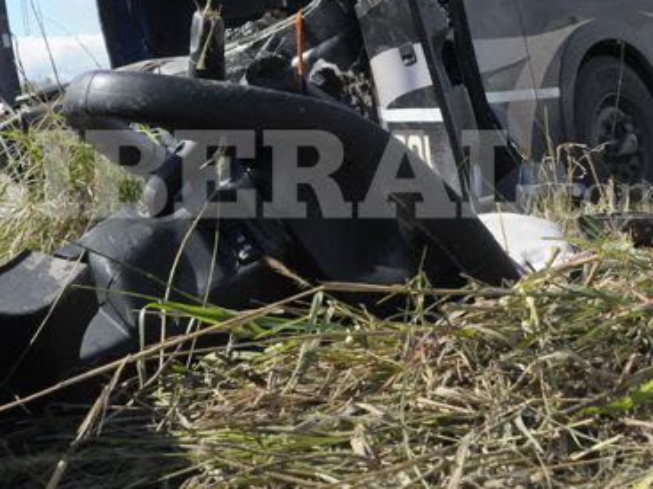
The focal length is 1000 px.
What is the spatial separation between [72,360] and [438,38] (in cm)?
276

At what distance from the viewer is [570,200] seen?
3910 mm

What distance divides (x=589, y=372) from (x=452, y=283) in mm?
538

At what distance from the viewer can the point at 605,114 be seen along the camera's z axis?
18.5 feet

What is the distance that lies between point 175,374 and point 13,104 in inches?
159

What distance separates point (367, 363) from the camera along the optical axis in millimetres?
1655

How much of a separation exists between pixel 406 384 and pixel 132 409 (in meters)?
0.47

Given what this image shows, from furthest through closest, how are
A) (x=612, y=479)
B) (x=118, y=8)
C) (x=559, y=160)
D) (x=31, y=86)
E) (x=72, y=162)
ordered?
(x=118, y=8) → (x=559, y=160) → (x=31, y=86) → (x=72, y=162) → (x=612, y=479)

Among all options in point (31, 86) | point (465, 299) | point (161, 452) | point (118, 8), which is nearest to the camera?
point (161, 452)

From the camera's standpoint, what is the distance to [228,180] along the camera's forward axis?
6.34 ft

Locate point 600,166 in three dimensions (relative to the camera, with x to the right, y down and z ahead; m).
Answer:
(1.47, -0.43, 5.54)

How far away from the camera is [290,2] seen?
529 centimetres

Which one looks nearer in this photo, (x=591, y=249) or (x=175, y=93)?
(x=175, y=93)

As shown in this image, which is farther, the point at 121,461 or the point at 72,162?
the point at 72,162

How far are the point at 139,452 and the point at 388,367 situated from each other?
16.6 inches

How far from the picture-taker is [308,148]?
1.78 m

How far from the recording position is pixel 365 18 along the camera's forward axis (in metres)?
4.01

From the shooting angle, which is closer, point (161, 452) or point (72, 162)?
point (161, 452)

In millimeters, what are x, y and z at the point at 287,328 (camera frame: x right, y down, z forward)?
(-71, 149, 1798)

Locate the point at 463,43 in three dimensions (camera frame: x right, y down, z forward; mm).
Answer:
(634, -935, 4659)

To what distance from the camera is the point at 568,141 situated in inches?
205

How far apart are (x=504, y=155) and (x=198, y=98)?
9.98 feet

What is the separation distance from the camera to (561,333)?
1.67 metres
